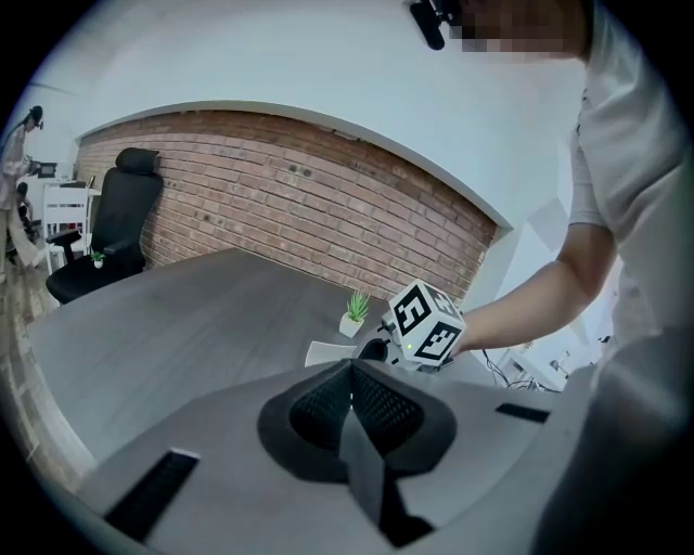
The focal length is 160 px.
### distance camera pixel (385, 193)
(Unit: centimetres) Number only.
71

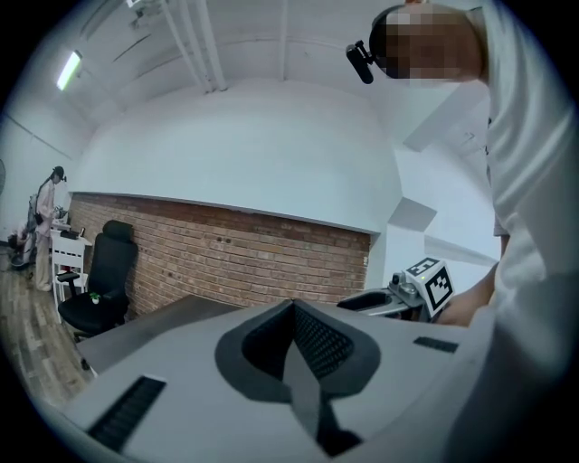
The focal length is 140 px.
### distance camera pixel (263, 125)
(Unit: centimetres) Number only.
96

